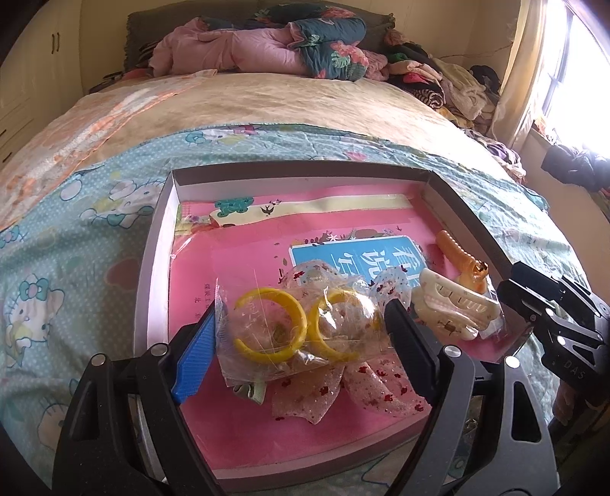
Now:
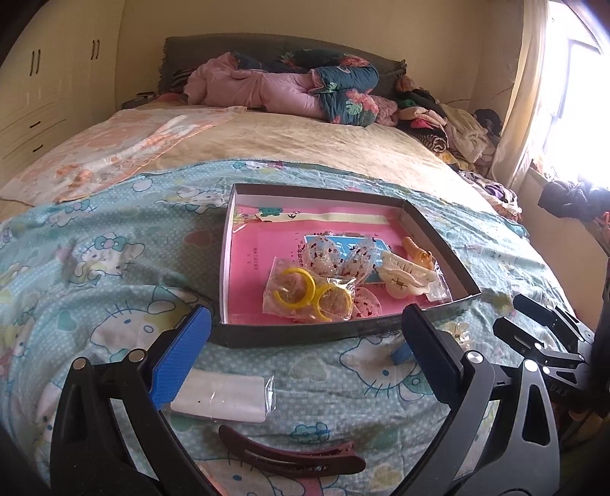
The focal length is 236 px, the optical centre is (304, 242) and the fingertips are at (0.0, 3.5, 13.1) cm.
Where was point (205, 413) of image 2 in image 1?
out of view
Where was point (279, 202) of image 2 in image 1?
[247, 189]
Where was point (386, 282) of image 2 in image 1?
[428, 324]
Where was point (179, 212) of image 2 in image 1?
[101, 230]
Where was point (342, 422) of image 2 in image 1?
out of view
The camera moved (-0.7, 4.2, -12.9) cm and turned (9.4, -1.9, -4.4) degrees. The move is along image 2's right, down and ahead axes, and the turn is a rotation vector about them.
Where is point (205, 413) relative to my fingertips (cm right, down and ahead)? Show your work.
Match in image 1: out of view, so can't triangulate
Depth by eye ~ 12.1 cm
Right of the camera ~ -6.9 cm
Down from the camera ~ 11.9 cm
From the fingertips = (right, down, depth) - fingertips = (-6.9, 11.9, 12.1) - (0.0, 3.5, 13.1) = (-6.9, 8.4, -1.0) cm
Would closing now pinch that exact spot? no
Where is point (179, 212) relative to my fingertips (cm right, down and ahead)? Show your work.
Match in image 1: (101, 230)
Lens distortion: too large to triangulate
Depth by eye ~ 29.3 cm
Right of the camera ~ -17.5 cm
Down from the camera ~ -4.2 cm
From the fingertips = (right, down, depth) - fingertips = (-17.5, -4.2, 29.3) - (0.0, 3.5, 13.1) = (-17.5, -7.7, 16.2) cm
Would closing now pinch that exact spot? no
